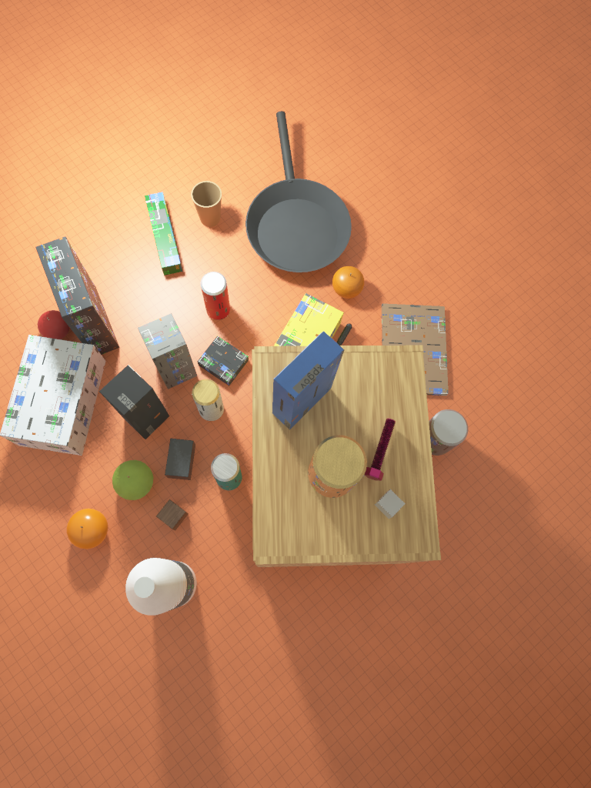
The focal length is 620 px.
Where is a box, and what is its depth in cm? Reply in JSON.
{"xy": [135, 402], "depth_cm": 110.5}
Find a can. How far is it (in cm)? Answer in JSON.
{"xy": [208, 399], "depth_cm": 118.7}
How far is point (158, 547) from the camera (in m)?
1.235
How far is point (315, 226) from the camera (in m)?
1.450
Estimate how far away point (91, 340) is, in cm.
126.3
